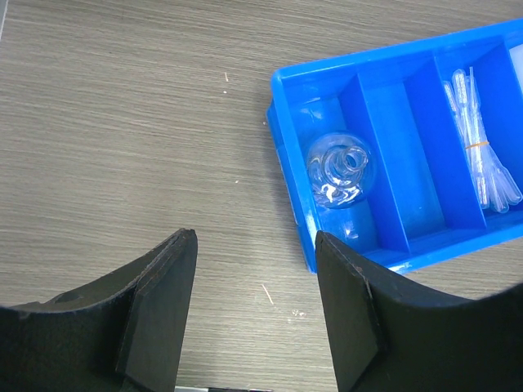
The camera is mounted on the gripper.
the blue divided tray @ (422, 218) less than 200 millimeters from the end effector fingertips no
